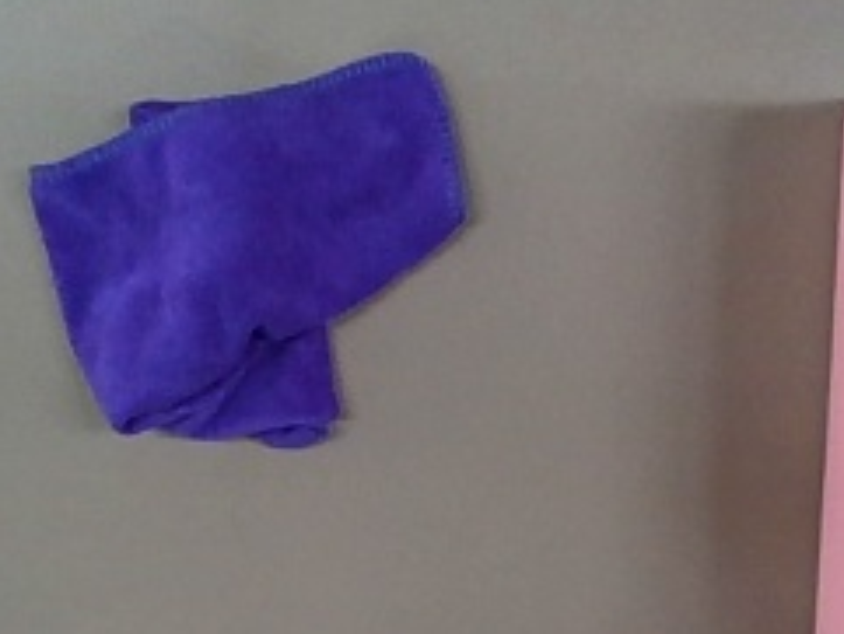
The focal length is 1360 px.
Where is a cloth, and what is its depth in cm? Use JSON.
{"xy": [250, 243], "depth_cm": 54.7}
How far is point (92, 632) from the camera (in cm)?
61.0
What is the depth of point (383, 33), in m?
0.547
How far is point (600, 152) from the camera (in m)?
0.561
